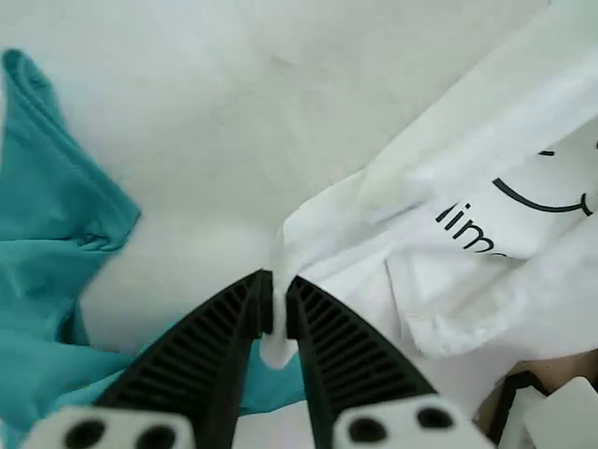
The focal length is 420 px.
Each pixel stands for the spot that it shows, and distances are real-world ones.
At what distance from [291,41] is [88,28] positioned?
0.318 feet

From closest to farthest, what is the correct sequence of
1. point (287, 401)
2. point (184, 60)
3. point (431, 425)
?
point (431, 425) → point (184, 60) → point (287, 401)

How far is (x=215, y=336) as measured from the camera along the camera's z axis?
102 millimetres

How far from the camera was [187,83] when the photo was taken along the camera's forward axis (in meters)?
0.206

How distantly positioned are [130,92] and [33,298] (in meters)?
0.124

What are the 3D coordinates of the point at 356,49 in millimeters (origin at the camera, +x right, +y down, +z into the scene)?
(26, -81, 194)

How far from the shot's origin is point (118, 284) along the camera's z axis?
0.832 ft

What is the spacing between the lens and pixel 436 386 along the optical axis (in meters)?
0.259

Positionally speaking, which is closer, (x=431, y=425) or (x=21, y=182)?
(x=431, y=425)

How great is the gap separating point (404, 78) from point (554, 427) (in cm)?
19.5

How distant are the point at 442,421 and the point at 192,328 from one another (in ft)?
0.193

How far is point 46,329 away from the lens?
0.759 feet

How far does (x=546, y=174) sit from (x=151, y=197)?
0.201m

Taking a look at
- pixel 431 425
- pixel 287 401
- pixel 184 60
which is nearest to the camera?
pixel 431 425

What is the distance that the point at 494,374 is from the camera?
252 millimetres

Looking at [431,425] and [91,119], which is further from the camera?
[91,119]

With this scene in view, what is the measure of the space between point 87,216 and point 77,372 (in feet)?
0.266

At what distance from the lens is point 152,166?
22.4 centimetres

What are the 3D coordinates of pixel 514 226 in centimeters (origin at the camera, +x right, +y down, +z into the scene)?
(10.7, 0.0, 21.0)

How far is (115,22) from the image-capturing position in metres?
0.198

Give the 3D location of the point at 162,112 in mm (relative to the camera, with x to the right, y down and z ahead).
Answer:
(-69, -57, 213)

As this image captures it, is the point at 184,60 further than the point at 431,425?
Yes

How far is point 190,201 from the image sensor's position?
230 mm
